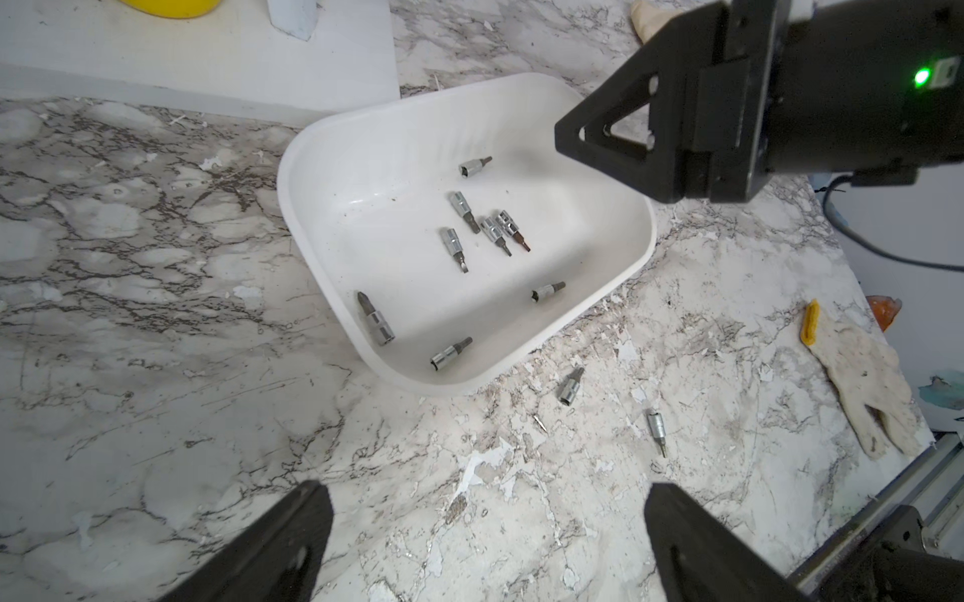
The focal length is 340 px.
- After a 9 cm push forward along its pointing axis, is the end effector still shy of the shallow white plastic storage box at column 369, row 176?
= yep
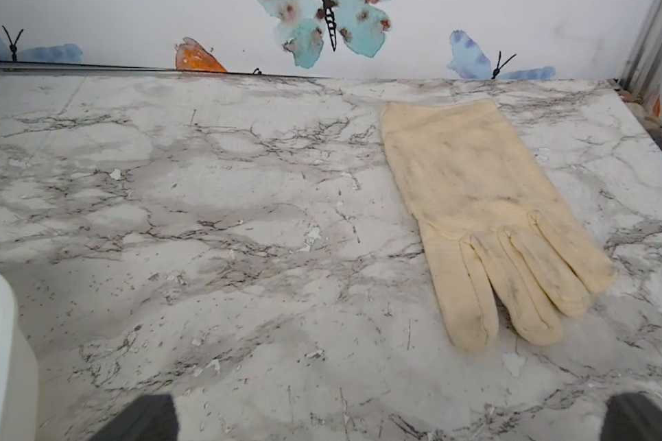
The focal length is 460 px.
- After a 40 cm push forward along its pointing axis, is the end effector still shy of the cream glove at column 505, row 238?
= nope
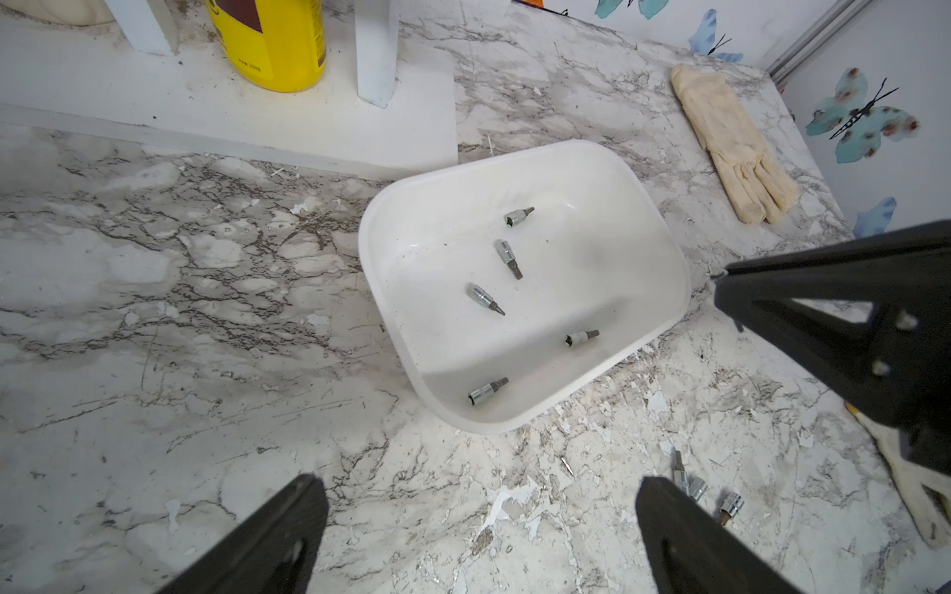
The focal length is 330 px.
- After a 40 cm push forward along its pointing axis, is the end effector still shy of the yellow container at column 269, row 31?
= nope
